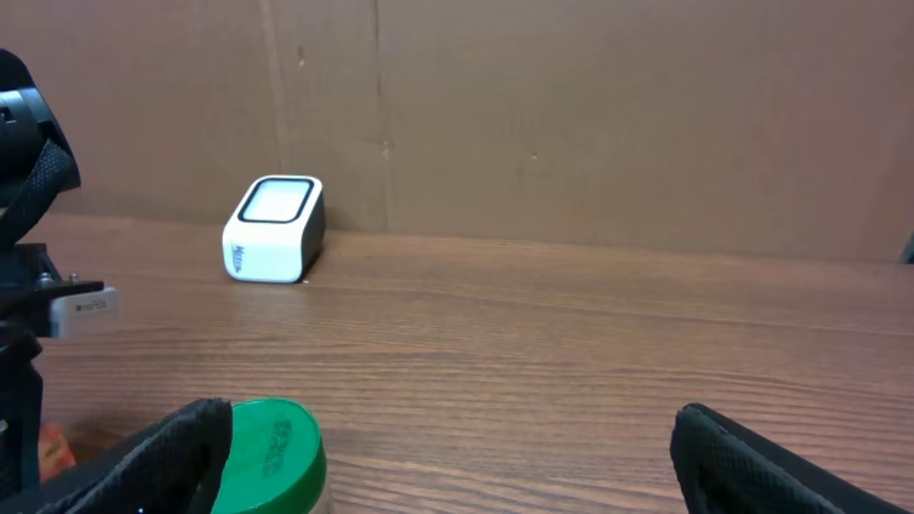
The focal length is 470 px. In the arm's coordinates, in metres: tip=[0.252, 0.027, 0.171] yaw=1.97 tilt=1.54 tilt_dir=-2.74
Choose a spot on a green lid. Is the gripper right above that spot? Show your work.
Green lid: at (274, 473)
Where the gripper would land: below the image
Offset right in the image ≈ -0.067 m
Offset up in the image ≈ 0.051 m
Image right, in the arm's axes = (cos(yaw), sin(yaw)) = (cos(1.97), sin(1.97)) = (-0.389, 0.921)
Image up, in the arm's axes = (-sin(yaw), cos(yaw)) = (-0.921, -0.389)
Move = offset right × image right + offset up × image up = -0.067 × (-0.389, 0.921) + 0.051 × (-0.921, -0.389) = (-0.021, -0.082) m
New position = tip + move = (0.252, 0.027) + (-0.021, -0.082) = (0.231, -0.055) m
Length of the move = √((-0.021)² + (-0.082)²) = 0.085 m
Lined up (within 0.02 m)? 0.085 ≥ 0.02, so no
